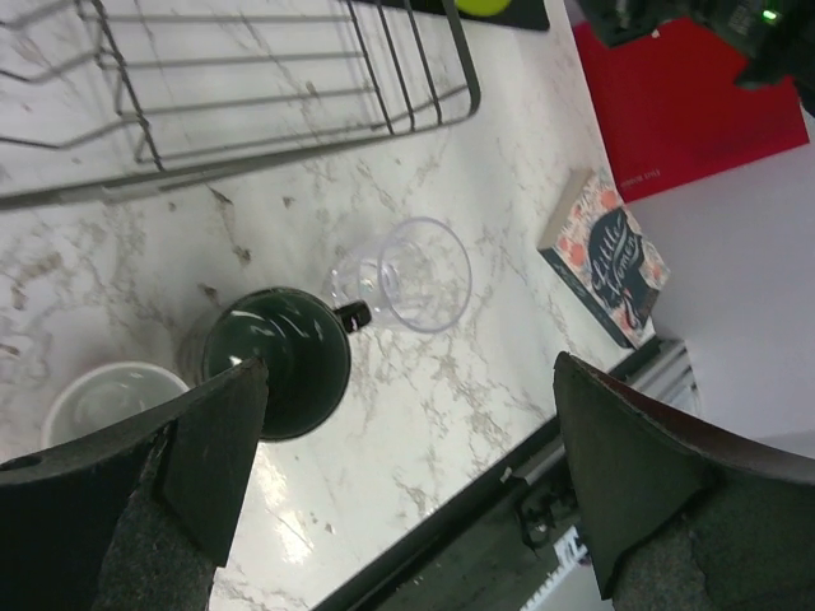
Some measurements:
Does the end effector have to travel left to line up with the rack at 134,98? Yes
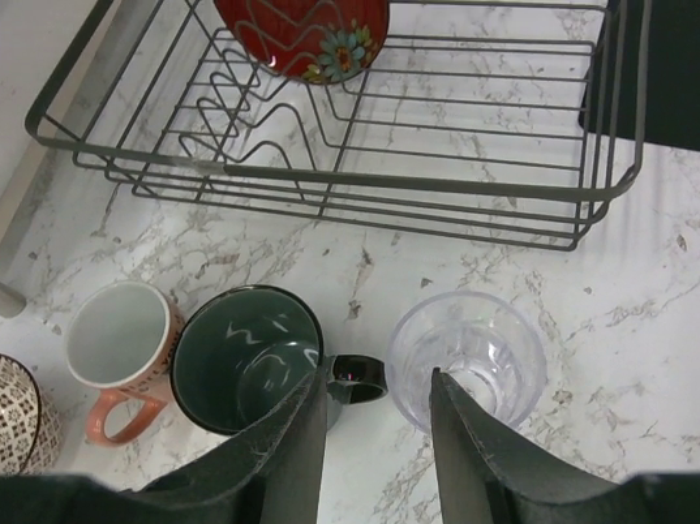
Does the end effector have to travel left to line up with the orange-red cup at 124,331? Yes
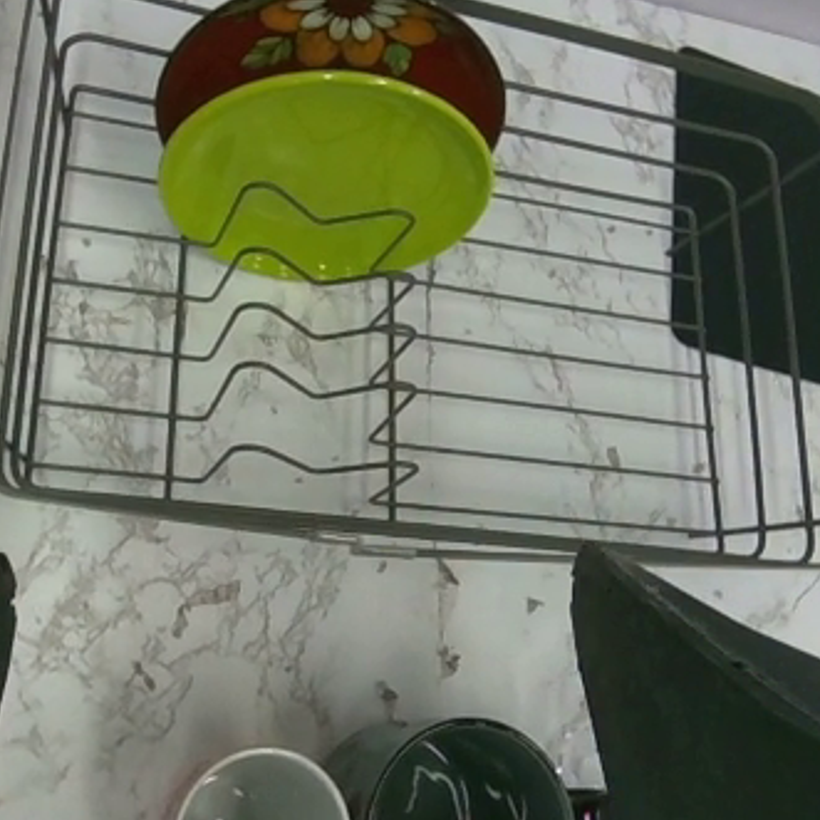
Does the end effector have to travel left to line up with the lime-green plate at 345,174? No
